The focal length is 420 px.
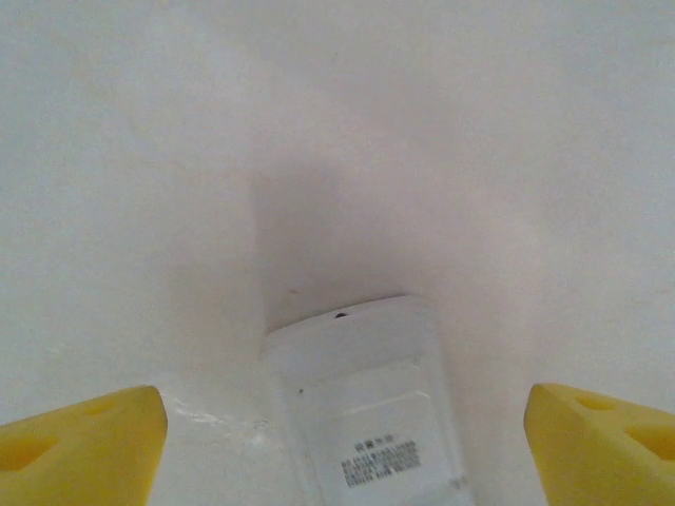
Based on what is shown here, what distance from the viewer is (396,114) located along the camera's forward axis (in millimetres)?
133

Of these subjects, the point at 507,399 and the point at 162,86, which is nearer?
the point at 162,86

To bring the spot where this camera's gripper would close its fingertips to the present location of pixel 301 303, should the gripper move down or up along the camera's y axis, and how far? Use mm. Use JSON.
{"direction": "up", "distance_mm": 18}

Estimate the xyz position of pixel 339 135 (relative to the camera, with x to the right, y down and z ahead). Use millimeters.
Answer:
(0, -37, 132)

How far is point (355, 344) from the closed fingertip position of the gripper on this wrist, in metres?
0.034

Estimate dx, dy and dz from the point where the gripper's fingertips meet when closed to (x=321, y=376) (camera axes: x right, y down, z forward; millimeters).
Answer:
(-7, 3, 32)

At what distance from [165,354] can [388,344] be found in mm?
73

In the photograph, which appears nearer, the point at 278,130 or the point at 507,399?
the point at 278,130

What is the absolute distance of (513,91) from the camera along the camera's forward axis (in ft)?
0.446

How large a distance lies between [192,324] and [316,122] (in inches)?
3.00

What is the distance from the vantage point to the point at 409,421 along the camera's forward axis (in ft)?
0.426

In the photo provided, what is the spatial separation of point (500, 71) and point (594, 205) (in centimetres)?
5.7

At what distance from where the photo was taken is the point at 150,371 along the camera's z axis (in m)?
0.136

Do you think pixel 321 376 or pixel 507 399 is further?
pixel 507 399

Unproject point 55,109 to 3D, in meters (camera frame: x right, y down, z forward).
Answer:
(-0.084, -0.043, 0.122)

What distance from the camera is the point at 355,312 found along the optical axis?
0.428 ft

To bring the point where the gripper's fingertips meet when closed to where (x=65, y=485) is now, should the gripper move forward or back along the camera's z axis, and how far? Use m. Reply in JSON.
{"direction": "back", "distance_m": 0.030}

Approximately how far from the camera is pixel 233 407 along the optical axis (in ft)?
0.459

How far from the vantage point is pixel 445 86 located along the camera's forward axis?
0.133m

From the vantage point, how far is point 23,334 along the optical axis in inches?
5.12

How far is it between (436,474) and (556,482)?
5.8cm

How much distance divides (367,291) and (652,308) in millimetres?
108

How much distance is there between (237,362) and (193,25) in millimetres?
106

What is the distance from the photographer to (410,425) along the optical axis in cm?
13.0

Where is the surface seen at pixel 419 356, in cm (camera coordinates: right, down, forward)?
(2.5, 3.2, 12.8)
